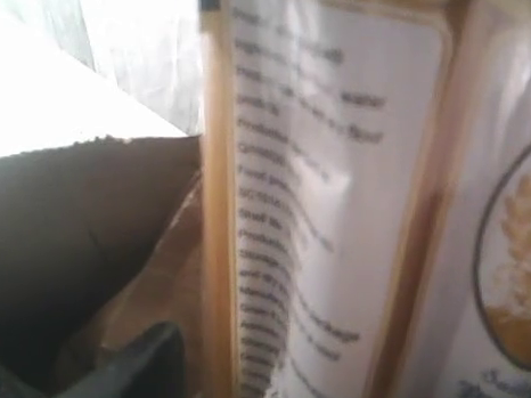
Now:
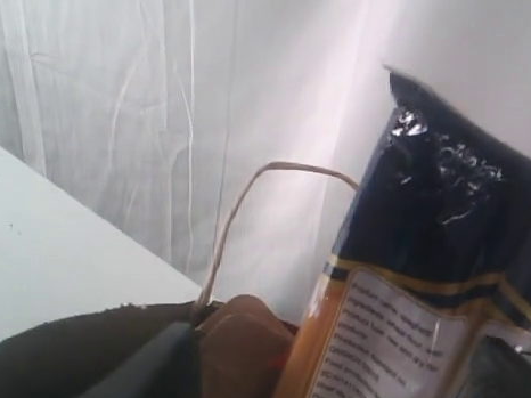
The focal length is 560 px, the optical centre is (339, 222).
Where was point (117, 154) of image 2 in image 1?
[181, 62]
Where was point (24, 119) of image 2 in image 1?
[91, 35]
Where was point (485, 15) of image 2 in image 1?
out of view
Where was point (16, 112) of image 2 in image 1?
[83, 28]
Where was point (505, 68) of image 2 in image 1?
out of view
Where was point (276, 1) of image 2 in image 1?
out of view
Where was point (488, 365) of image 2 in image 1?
on the gripper
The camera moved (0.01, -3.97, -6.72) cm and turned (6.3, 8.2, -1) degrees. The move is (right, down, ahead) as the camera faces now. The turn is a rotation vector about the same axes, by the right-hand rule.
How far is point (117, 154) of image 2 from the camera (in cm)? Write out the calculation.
Match in image 1: (181, 62)
Lens distortion: small
Corrected for the turn = (181, 62) rotated by (-6.3, -8.2, 1) degrees = (98, 117)
Disparity in y = 117 - 154 = -37 px
Pixels from centre = 117 - 222 = -105 px
Depth = (focal length * move down - pixels from centre * move ahead) / disparity = (560 * (-3.97) - (-105) * (-6.72)) / (-37) = (-2223.2 - 705.6) / (-37) = -2928.8 / (-37) = 79.2 cm
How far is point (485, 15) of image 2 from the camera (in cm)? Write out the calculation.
Match in image 1: out of view, so can't triangulate
Depth: about 40.5 cm
